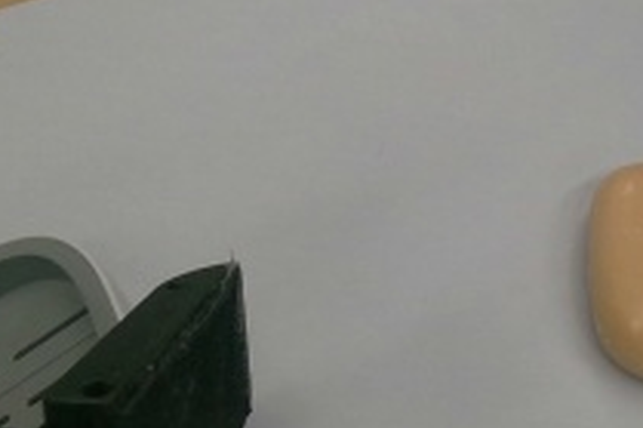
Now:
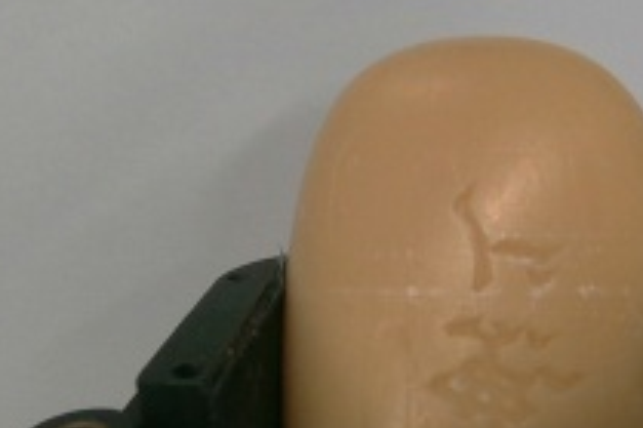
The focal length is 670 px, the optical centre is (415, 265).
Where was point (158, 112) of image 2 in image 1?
[477, 167]
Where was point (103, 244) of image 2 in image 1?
[452, 222]
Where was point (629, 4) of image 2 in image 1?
out of view
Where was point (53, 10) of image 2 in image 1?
[418, 115]
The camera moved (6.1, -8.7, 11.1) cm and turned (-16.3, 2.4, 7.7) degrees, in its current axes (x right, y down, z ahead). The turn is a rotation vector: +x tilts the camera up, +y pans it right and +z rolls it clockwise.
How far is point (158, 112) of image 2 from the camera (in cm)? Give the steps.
Match in image 1: (477, 167)
Lens distortion: small
Corrected for the turn = (477, 167) rotated by (16.3, -2.4, -7.7) degrees = (424, -47)
Parallax in x = 424 − 158 = 266 px
Pixels from centre = 424 − 415 = 9 px
Depth = (focal length × move right − pixels from centre × move ahead) / parallax = (670 × 6.1 − 9 × 11.1) / 266 = (4087 − 99.9) / 266 = 3987.1 / 266 = 15.0 cm
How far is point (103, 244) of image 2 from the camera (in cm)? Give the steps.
Match in image 1: (452, 222)
Lens distortion: small
Corrected for the turn = (452, 222) rotated by (16.3, -2.4, -7.7) degrees = (405, 19)
Parallax in x = 405 − 103 = 302 px
Pixels from centre = 405 − 415 = -10 px
Depth = (focal length × move right − pixels from centre × move ahead) / parallax = (670 × 6.1 − (-10) × 11.1) / 302 = (4087 − (-111)) / 302 = 4198 / 302 = 13.9 cm
